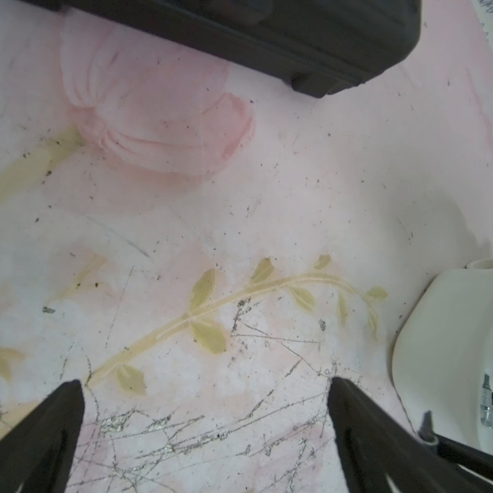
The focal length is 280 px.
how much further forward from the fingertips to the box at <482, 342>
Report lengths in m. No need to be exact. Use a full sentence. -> The gripper's remaining advance to be level with the box at <482, 342> is 0.08 m.
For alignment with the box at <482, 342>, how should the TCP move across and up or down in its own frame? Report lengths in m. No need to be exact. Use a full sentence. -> Move the gripper 0.20 m to the right and 0.06 m down.
